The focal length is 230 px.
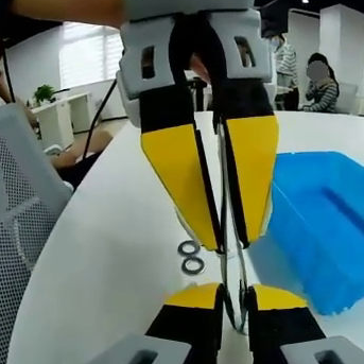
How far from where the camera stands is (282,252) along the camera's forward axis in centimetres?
16.5

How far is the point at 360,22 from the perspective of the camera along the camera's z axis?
2419 millimetres

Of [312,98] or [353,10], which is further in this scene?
[353,10]

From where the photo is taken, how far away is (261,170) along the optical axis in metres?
0.08

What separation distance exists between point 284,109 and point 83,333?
256.6 cm

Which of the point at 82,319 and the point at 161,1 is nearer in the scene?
the point at 161,1

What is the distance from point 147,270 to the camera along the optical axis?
167 mm

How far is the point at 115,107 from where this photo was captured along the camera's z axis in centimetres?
435.1

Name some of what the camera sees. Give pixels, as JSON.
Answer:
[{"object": "thin tweezers", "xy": [237, 280]}]

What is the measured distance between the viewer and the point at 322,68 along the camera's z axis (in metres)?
1.62

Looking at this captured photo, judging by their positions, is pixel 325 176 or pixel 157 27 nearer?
pixel 157 27

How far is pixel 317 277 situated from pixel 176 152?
4.46 inches

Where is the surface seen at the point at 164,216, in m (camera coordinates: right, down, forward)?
(-0.018, 0.035, 0.228)

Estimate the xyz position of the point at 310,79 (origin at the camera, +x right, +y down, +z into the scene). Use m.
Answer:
(1.192, -1.032, 1.760)

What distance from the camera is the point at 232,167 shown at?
0.259 ft

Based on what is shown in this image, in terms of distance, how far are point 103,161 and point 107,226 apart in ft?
0.62

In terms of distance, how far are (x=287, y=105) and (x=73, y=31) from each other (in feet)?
14.88

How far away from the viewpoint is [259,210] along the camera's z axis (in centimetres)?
7.3
